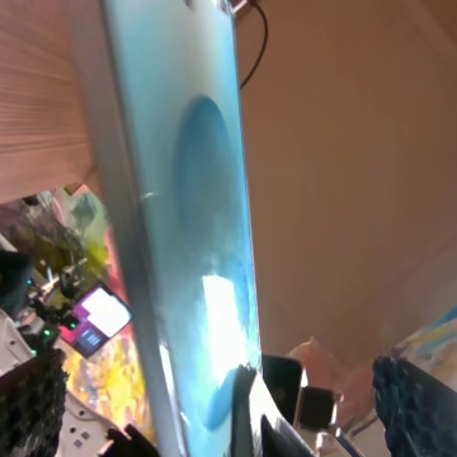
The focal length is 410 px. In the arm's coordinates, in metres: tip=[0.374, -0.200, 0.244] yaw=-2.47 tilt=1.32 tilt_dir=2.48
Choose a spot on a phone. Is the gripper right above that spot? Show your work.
Phone: pixel (184, 217)
Spot straight below the gripper: (186, 336)
Error right in the picture ≈ 0.018 m
Error up in the picture ≈ 0.001 m
Picture right, in the arm's axes = (cos(yaw), sin(yaw)) = (cos(-2.47), sin(-2.47)) = (-0.783, -0.622)
Picture up, in the arm's axes = (-sin(yaw), cos(yaw)) = (0.622, -0.783)
Move = error right * picture right + error up * picture up = 0.018 * (-0.783, -0.622) + 0.001 * (0.622, -0.783) = (-0.013, -0.012) m
Goal = tip + move = (0.374, -0.200) + (-0.013, -0.012) = (0.361, -0.212) m
Length of the move = sqrt((-0.013)^2 + (-0.012)^2) = 0.018 m
Lined up (within 0.02 m)? 0.018 < 0.02, so yes
